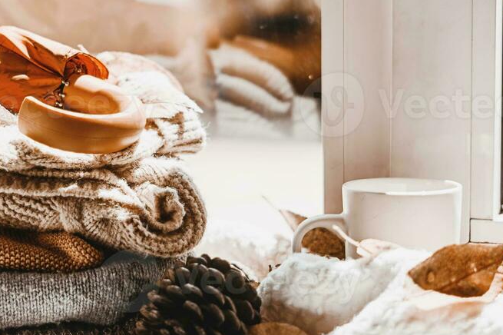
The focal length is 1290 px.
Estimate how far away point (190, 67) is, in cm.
113.2
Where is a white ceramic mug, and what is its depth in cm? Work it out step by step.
Pixel: (394, 212)
Endpoints: (299, 223), (462, 207)
Apparent size = sqrt((462 - 299)**2 + (223 - 207)**2) = 164 px
Actual size ~ 11.9 cm
Distance from the camera = focal length * actual size / apparent size = 1290 * 11.9 / 164 = 93.6 cm
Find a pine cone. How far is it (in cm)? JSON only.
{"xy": [196, 313], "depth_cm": 79.2}
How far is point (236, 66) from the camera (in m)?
1.12
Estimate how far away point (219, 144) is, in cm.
113.7
